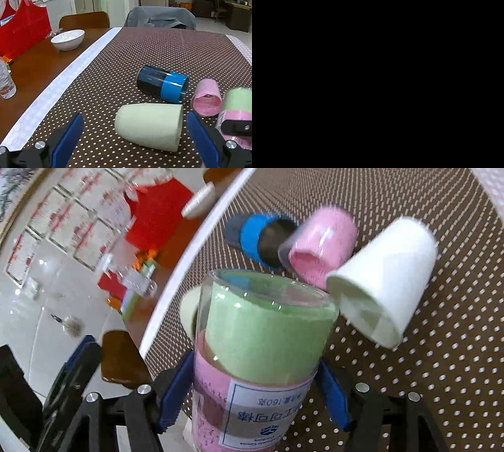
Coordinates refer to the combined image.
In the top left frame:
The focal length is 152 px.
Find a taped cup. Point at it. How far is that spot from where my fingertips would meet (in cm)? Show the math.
Where the fingertips would meet: at (134, 112), depth ~ 13.1 cm
Taped cup: at (161, 85), depth ~ 31.3 cm
Forward = object depth - fingertip depth = 31.3 - 13.1 = 18.2 cm
Right of the fingertips ~ 5.8 cm
Down from the fingertips ~ -1.0 cm
Distance = sqrt(forward**2 + right**2 + down**2) = sqrt(18.2**2 + 5.8**2 + (-1.0)**2) = 19.1 cm
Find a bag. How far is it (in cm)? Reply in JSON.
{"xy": [22, 29], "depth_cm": 65.2}
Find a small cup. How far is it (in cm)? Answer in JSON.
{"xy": [206, 98], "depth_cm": 29.2}
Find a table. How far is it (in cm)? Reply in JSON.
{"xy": [133, 167], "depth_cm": 21.2}
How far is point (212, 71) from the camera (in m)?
0.433
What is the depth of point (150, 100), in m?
0.350
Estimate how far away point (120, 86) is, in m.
0.404
